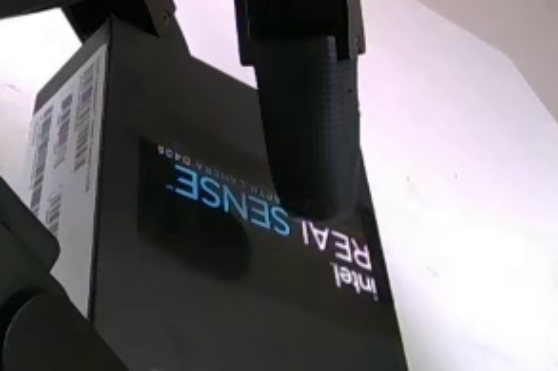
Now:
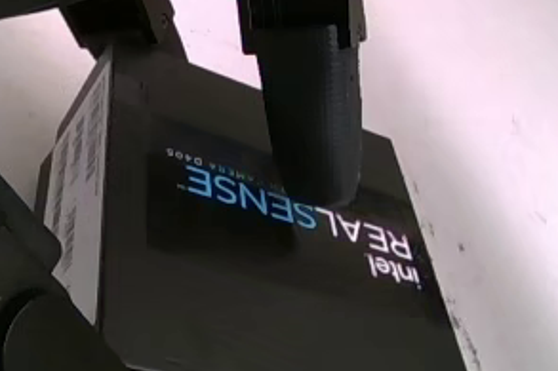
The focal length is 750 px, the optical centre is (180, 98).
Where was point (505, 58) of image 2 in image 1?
[402, 115]
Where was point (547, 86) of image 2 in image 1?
[443, 141]
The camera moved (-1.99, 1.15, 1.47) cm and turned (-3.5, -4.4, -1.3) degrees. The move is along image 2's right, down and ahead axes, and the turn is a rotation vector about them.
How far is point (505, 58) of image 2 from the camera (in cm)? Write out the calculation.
Match in image 1: (402, 115)
Lens distortion: small
Corrected for the turn = (402, 115) rotated by (3.5, 4.4, 1.3) degrees = (466, 75)
Disparity in x = 466 - 505 = -39 px
Pixels from centre = 466 - 180 = 286 px
Depth = (focal length * move right - pixels from centre * move ahead) / disparity = (750 * (-1.99) - 286 * 1.47) / (-39) = (-1492.5 - 420.42) / (-39) = -1912.92 / (-39) = 49.0 cm
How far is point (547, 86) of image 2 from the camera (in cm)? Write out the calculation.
Match in image 1: (443, 141)
Lens distortion: small
Corrected for the turn = (443, 141) rotated by (3.5, 4.4, 1.3) degrees = (508, 103)
Disparity in x = 508 - 547 = -39 px
Pixels from centre = 508 - 180 = 328 px
Depth = (focal length * move right - pixels from centre * move ahead) / disparity = (750 * (-1.99) - 328 * 1.47) / (-39) = (-1492.5 - 482.16) / (-39) = -1974.66 / (-39) = 50.6 cm
